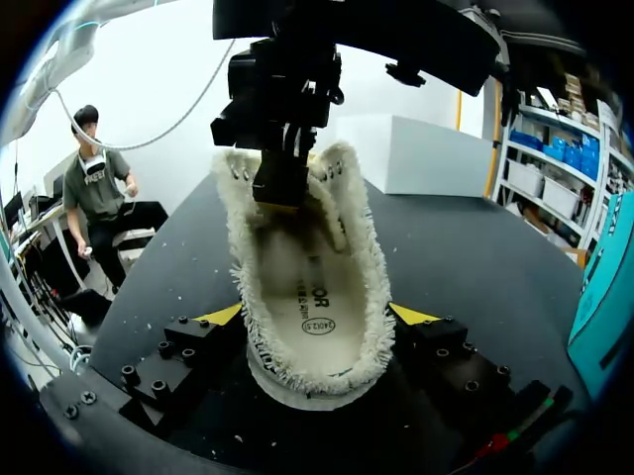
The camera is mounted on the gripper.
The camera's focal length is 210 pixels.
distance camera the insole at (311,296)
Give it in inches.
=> 4.6 in
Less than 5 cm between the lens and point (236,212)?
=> no
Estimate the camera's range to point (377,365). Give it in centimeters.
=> 7.4 cm
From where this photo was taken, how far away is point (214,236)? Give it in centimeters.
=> 22.2 cm
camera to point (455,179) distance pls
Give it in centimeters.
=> 35.9 cm
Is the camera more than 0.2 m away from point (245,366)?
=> no
